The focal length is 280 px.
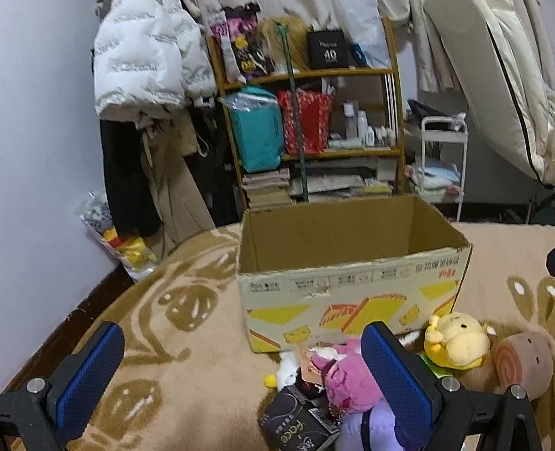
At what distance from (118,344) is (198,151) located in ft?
3.752

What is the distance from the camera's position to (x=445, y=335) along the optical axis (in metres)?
0.216

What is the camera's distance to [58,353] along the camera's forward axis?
0.775 metres

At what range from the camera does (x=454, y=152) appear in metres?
1.099

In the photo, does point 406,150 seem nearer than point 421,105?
No

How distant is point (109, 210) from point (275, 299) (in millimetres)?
970

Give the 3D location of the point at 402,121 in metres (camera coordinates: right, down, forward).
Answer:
(0.489, -0.401, 0.959)

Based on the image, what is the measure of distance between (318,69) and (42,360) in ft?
5.069

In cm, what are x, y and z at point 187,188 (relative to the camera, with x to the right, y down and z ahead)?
(-36.1, -15.1, 109.0)

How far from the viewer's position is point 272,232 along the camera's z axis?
0.383m

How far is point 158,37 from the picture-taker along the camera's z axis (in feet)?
2.233

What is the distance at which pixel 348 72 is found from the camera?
0.943 meters

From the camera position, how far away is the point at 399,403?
70 mm

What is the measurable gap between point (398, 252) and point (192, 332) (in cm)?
31.9

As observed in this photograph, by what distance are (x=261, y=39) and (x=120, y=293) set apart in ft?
4.250

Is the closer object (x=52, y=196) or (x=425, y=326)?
(x=425, y=326)

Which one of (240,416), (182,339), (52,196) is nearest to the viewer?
(240,416)

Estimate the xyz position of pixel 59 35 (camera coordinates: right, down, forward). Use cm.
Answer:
(-90.5, -86.7, 73.3)

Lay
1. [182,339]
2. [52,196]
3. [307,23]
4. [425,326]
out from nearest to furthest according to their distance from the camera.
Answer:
[425,326] < [182,339] < [52,196] < [307,23]

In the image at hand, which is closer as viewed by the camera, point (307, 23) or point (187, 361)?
point (187, 361)

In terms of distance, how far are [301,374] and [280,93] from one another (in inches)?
39.78

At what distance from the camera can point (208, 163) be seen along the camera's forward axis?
1.196m

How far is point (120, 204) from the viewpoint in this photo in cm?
93.7
